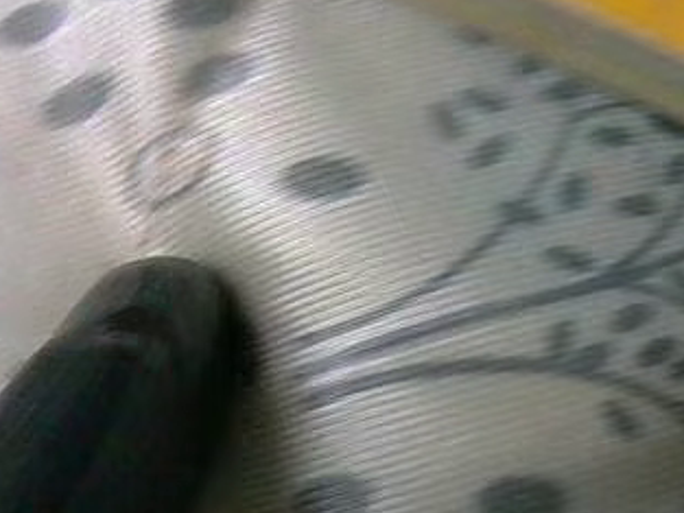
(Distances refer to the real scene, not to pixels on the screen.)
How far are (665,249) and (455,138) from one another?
0.090 feet

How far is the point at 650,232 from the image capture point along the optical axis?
99 mm

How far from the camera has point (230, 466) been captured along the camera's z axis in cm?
9.4

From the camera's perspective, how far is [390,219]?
101mm

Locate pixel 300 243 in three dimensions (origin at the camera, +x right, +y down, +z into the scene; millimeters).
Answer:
(-4, -1, 100)

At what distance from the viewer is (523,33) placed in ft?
0.332

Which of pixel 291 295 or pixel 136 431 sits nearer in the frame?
pixel 136 431

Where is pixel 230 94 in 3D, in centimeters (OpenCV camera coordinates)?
(-1.3, -1.9, 10.6)

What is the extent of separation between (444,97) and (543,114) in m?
0.012

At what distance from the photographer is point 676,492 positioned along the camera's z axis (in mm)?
88

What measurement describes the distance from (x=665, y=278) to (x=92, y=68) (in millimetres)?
72

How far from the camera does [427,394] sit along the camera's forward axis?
0.092 m

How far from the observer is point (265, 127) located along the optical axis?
105 millimetres

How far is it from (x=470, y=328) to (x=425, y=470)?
0.054 feet

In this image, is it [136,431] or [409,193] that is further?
[409,193]

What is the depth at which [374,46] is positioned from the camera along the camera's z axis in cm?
10.8

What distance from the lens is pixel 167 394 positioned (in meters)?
0.080

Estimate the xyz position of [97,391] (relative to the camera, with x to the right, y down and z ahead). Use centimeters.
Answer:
(-1.9, 1.1, 7.3)

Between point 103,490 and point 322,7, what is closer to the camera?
point 103,490
